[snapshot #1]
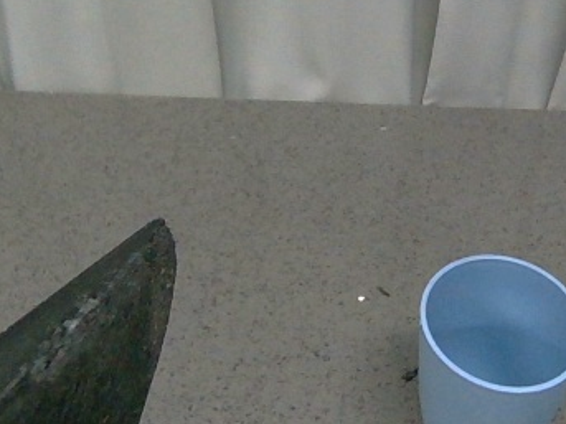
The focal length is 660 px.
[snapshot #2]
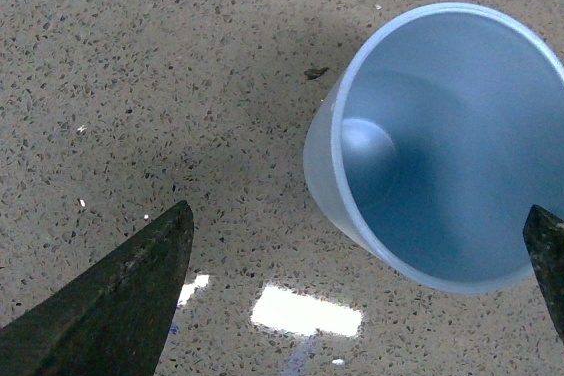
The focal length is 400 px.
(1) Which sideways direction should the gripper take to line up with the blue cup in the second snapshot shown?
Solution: right
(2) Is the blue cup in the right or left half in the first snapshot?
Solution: right
